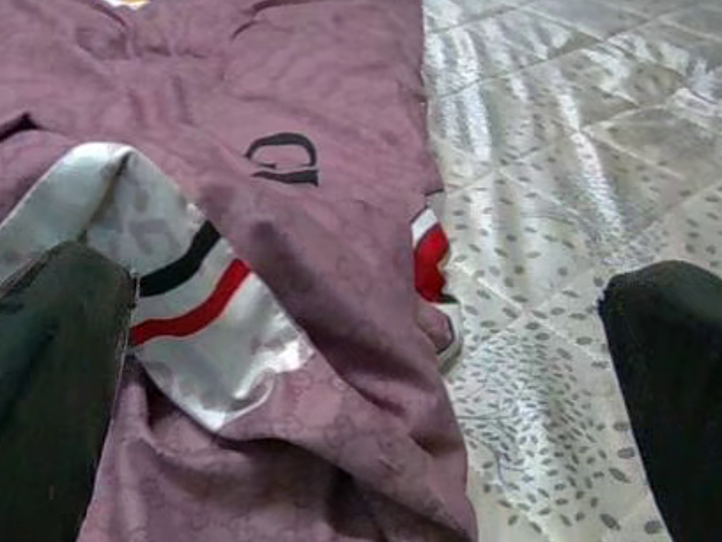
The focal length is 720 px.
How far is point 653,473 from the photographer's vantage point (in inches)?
3.72

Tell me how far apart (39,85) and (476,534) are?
1.326 ft

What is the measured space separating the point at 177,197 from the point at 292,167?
203 millimetres

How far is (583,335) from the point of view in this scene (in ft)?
1.261

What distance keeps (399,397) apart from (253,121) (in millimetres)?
260

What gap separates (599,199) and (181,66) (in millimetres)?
312

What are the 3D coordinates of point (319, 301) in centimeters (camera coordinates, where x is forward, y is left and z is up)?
(26.0, 1.5, -1.1)

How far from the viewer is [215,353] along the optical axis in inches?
9.59

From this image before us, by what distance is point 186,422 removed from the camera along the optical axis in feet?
0.830

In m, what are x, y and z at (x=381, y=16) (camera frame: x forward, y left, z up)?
(0.640, -0.018, 0.224)

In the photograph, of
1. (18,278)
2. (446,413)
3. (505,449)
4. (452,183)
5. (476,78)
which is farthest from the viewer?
(476,78)

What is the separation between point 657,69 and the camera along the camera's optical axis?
2.189 ft

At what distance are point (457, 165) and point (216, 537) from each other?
0.325 meters

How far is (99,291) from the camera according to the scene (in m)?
0.088

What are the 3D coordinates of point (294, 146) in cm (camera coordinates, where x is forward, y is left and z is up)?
(44.1, 4.0, 7.6)

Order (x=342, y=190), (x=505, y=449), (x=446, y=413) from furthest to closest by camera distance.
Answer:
1. (x=342, y=190)
2. (x=505, y=449)
3. (x=446, y=413)

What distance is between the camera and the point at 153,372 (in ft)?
0.831

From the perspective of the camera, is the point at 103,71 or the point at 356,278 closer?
the point at 356,278

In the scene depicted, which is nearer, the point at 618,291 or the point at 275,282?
the point at 618,291

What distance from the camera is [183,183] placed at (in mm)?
246

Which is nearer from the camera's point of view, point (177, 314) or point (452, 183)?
point (177, 314)

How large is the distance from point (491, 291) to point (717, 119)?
0.321 meters

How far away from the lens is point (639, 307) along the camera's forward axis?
0.311 ft
